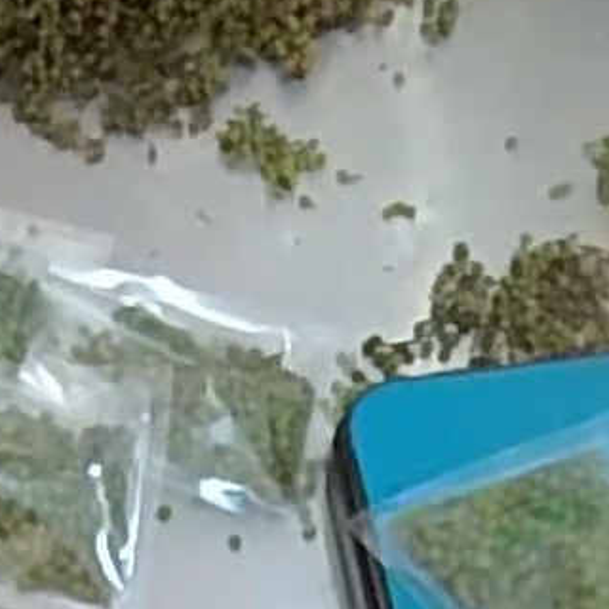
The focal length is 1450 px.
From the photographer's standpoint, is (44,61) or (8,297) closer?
(8,297)

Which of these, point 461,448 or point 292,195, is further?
point 292,195

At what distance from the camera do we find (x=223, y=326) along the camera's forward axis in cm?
63.2

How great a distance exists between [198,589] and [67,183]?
0.227 metres

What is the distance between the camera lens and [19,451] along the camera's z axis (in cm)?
56.5

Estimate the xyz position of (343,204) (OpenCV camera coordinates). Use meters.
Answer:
(0.018, -0.047, 0.689)

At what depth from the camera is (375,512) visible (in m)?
0.518

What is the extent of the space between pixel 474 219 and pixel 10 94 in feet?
0.788

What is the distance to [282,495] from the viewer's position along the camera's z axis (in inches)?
22.79

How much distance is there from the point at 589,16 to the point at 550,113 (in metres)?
0.079

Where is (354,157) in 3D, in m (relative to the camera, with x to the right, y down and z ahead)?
(0.024, -0.071, 0.705)

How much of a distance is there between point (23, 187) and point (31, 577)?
0.711 feet

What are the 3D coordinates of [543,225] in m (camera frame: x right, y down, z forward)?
(0.110, -0.037, 0.684)

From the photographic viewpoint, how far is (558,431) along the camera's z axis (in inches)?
21.44

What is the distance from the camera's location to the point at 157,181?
0.694 m

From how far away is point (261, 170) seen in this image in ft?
2.288

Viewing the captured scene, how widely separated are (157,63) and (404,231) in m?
0.158

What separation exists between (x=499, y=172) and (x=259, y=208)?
117mm

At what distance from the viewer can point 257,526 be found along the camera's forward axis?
1.887 feet

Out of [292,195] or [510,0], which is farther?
[510,0]

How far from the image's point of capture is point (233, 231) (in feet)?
2.214

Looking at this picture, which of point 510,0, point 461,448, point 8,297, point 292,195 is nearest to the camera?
point 461,448

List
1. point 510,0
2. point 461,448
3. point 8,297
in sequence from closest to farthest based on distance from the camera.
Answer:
point 461,448, point 8,297, point 510,0
